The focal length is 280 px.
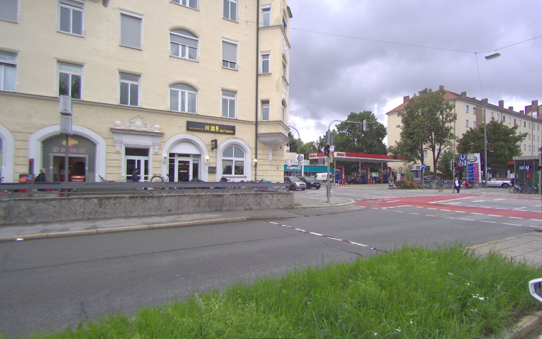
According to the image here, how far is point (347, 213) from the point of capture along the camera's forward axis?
1112 centimetres

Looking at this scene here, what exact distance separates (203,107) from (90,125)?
22.3ft

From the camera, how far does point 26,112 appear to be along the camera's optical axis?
14519 millimetres

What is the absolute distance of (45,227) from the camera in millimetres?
7639

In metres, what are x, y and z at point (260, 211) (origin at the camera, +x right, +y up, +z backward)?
(-0.50, -1.54, -11.12)

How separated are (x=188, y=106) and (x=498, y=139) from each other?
4744cm

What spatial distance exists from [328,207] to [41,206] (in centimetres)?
1053

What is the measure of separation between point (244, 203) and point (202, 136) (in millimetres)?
9123

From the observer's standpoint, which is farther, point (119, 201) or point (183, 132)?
point (183, 132)

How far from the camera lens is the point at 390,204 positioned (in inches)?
584

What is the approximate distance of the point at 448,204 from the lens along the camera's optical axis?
14545 millimetres

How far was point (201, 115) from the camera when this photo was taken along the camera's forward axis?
1920 cm

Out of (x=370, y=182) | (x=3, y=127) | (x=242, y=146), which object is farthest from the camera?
(x=370, y=182)

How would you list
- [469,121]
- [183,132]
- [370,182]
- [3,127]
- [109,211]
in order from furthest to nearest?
[469,121] → [370,182] → [183,132] → [3,127] → [109,211]

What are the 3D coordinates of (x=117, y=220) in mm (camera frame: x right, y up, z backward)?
(-4839, -1461, -8630)

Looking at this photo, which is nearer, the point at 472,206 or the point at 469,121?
the point at 472,206

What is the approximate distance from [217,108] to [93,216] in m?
12.4

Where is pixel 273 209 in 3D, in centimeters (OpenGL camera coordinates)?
(4, -156, -1181)

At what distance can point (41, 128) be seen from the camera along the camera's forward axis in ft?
48.6

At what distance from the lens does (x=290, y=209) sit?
39.1 feet

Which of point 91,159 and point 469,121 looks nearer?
point 91,159

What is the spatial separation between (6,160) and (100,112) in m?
4.91

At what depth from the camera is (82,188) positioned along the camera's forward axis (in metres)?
9.17
